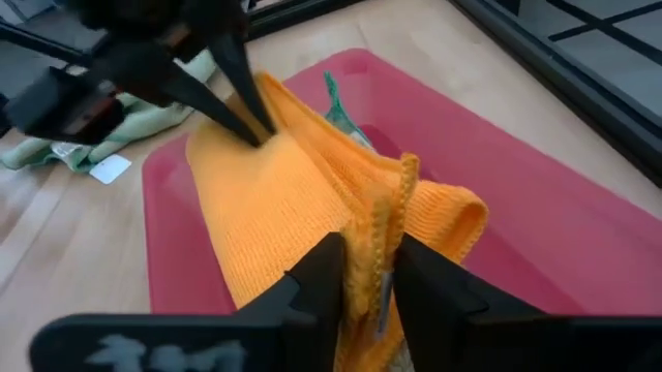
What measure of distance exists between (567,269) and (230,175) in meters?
0.187

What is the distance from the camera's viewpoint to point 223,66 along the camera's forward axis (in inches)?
7.28

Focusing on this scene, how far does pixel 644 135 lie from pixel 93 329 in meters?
0.274

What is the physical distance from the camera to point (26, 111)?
16.5 cm

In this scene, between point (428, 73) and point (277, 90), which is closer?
point (277, 90)

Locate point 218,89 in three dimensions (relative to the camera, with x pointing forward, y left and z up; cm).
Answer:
(44.6, 15.4, 13.1)

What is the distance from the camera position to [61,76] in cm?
16.9

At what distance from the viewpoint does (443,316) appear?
67mm

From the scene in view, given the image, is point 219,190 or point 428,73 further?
point 428,73

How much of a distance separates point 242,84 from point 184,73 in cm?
3.1

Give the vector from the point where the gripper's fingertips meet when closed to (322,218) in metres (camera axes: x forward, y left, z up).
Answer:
(0.016, 0.015, 0.007)

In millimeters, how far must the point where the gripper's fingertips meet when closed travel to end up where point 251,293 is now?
48

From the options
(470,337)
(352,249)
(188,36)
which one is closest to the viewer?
(470,337)

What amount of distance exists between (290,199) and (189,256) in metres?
0.111

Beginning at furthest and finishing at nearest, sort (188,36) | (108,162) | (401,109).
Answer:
1. (108,162)
2. (401,109)
3. (188,36)

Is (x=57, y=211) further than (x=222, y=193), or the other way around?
(x=57, y=211)

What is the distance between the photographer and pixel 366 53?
0.851 feet

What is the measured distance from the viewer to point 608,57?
147.1cm

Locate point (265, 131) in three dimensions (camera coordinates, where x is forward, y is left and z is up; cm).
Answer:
(19.2, 3.9, 3.2)

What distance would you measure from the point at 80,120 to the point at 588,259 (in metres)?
0.287

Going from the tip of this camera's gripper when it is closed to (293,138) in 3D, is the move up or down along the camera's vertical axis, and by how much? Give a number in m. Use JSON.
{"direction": "up", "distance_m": 0.043}

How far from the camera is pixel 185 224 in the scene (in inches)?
9.14

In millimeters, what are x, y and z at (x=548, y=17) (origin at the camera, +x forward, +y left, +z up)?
(1837, -1194, 945)

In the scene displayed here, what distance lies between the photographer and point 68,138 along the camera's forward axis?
18.7 cm

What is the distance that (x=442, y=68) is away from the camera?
33.4 centimetres

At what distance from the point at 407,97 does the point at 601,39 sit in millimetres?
1909

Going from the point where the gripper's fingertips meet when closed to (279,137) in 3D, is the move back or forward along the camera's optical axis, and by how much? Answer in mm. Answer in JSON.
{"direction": "forward", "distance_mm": 74}
